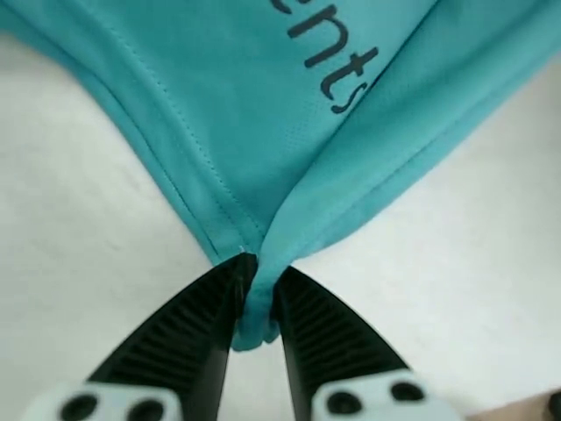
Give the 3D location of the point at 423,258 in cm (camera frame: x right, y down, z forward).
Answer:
(5.4, 1.8, 14.9)

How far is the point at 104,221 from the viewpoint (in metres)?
0.154

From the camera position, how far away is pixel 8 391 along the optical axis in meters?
0.189

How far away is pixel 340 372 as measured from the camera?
83mm

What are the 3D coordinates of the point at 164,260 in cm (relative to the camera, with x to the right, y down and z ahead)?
(-4.6, 2.1, 15.8)

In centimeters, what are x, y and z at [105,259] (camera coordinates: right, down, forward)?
(-7.0, 2.0, 16.0)

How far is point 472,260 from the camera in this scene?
148mm

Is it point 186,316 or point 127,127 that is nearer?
point 186,316

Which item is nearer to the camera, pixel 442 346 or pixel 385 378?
pixel 385 378

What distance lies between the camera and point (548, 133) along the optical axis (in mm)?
131

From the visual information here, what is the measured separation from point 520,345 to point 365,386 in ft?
0.384

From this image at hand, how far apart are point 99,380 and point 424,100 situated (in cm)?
11.5

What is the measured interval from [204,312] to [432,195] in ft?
0.290

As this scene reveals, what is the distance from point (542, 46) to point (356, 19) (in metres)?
0.056

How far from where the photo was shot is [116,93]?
134mm

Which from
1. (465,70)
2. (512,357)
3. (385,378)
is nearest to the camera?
(385,378)

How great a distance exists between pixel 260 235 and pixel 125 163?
0.184ft

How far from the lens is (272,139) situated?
13.5cm

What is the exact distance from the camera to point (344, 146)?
13.4 centimetres

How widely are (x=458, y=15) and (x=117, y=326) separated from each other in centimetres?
17.3

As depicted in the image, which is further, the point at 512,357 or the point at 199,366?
the point at 512,357

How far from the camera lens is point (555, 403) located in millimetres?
169

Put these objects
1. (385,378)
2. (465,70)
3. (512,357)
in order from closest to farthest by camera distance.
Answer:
(385,378) < (465,70) < (512,357)
